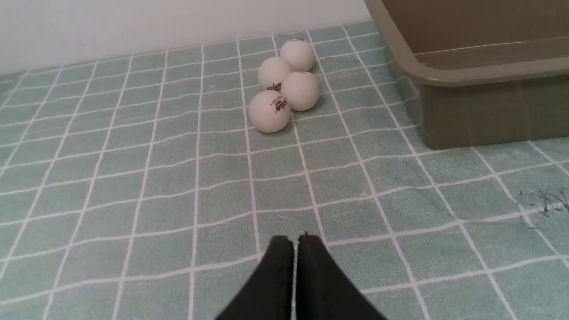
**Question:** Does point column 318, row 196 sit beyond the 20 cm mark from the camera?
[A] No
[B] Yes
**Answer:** B

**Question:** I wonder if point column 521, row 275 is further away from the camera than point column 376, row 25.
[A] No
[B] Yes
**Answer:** A

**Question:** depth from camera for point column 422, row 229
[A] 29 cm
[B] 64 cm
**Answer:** A

